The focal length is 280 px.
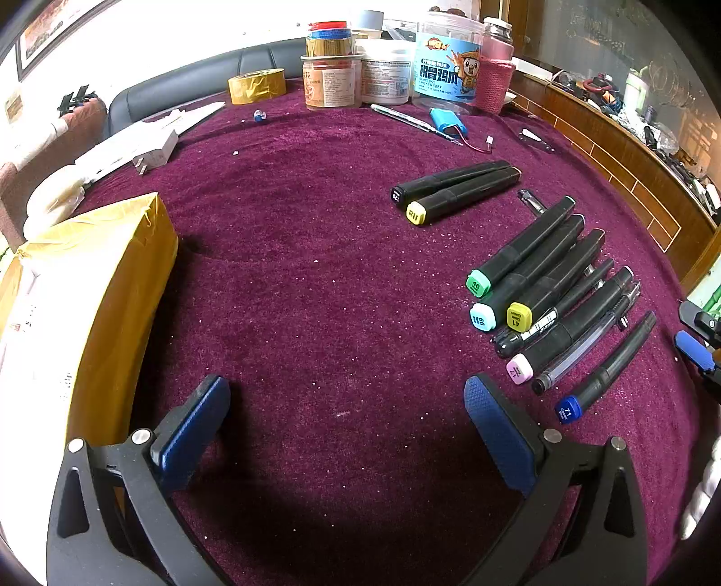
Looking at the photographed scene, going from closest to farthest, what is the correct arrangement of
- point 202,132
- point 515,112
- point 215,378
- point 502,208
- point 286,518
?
point 286,518
point 215,378
point 502,208
point 202,132
point 515,112

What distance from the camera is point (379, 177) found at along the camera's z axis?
20.7cm

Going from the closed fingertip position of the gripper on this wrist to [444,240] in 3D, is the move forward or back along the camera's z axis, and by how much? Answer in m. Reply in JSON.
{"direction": "forward", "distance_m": 0.034}

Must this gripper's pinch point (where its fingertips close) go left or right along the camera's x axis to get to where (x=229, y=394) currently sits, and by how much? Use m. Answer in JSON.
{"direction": "left", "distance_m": 0.050}

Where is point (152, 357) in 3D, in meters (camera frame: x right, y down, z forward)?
(-0.101, 0.032, 0.117)

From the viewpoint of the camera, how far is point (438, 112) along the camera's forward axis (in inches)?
11.17

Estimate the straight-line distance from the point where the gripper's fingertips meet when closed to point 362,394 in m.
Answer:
0.022

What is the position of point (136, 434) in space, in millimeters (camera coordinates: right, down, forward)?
(-68, 44, 62)

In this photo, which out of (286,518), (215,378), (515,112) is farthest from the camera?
(515,112)

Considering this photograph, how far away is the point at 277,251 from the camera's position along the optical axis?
158mm

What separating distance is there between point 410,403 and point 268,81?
20.22 inches

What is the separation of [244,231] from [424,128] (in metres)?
0.245

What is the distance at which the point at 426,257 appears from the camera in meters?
0.156

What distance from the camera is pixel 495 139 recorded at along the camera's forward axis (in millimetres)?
281

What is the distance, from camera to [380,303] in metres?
0.137

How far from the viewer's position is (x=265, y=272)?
0.149m

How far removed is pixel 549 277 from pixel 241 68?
58.04 inches

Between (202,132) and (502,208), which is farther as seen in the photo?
(202,132)

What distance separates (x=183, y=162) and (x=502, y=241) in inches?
12.68

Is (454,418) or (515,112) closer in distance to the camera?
(454,418)

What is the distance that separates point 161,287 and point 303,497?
5.19 inches

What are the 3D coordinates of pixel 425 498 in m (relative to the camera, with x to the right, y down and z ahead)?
(0.030, 0.078, 0.083)

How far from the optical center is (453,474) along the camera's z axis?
8.8 cm

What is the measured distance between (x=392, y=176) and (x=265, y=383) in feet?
0.593

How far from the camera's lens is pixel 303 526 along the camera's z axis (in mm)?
78

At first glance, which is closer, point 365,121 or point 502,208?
point 502,208

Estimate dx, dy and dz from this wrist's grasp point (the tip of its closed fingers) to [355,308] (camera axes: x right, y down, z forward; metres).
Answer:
(0.004, -0.029, 0.005)
